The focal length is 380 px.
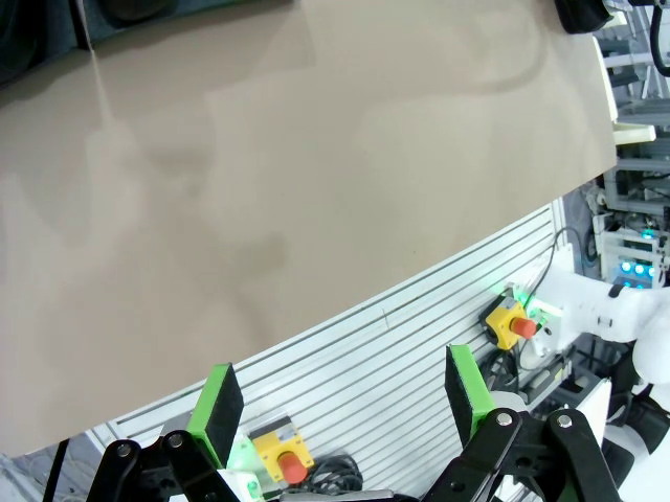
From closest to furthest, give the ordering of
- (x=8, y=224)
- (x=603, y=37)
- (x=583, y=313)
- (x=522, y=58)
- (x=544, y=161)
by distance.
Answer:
(x=8, y=224), (x=522, y=58), (x=544, y=161), (x=583, y=313), (x=603, y=37)

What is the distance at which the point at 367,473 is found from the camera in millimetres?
693

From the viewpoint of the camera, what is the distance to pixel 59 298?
0.996 ft

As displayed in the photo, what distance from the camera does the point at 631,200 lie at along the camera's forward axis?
1.967 meters

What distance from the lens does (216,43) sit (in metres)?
0.324

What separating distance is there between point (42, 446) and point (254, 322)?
31.0cm

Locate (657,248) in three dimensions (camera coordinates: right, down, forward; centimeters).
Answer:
(209.5, -5.9, 185.0)

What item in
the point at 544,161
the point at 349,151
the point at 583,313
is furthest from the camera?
the point at 583,313

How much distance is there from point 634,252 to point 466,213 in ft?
8.007

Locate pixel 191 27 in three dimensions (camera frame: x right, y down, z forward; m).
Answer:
(-0.145, -0.228, 0.310)

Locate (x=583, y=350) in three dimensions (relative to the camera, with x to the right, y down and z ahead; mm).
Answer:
(1763, 669, 2268)

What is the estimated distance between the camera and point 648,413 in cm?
169.0

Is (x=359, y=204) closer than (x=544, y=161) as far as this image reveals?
Yes

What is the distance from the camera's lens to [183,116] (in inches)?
12.90

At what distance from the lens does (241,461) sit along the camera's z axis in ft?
1.852

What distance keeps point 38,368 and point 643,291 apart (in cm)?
95.5

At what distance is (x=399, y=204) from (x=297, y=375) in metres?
0.320

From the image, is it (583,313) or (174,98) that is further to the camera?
(583,313)

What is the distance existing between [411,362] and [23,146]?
0.675 m

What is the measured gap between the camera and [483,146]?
0.484 meters

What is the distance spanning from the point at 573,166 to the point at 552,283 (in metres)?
0.267

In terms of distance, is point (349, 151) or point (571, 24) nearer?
point (349, 151)

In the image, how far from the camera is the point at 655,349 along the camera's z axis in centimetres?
46.6
